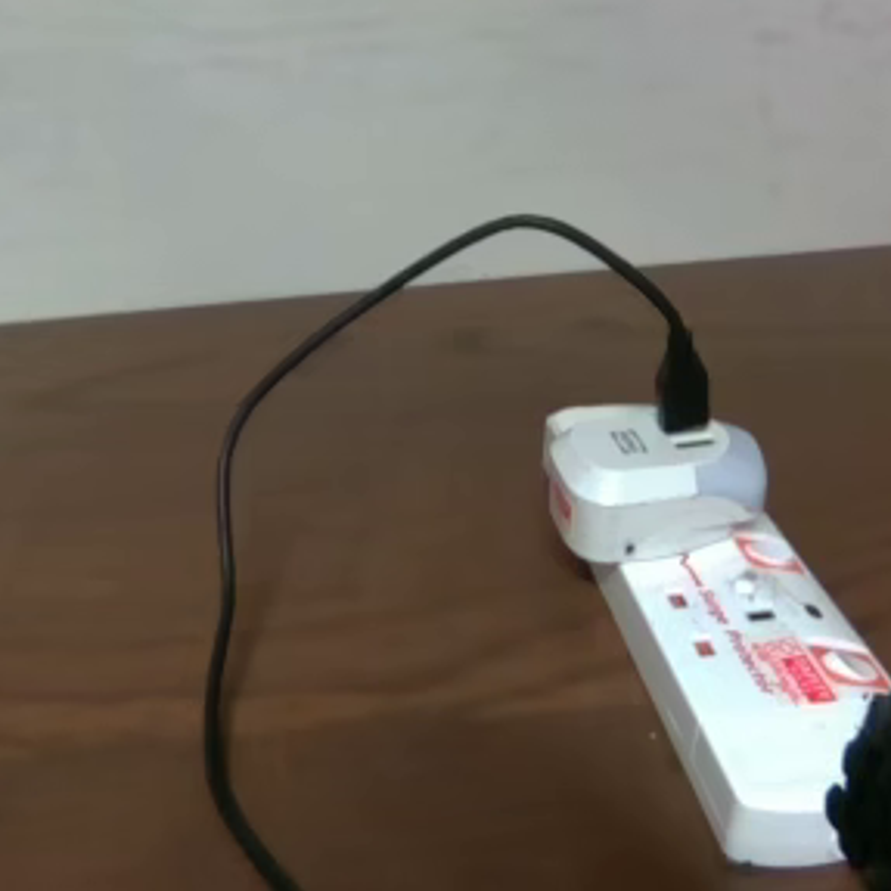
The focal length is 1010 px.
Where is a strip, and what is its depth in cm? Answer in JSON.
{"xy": [734, 659], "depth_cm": 29.5}
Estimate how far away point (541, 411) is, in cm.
47.7
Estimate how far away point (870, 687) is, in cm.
28.1
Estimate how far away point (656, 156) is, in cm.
58.8
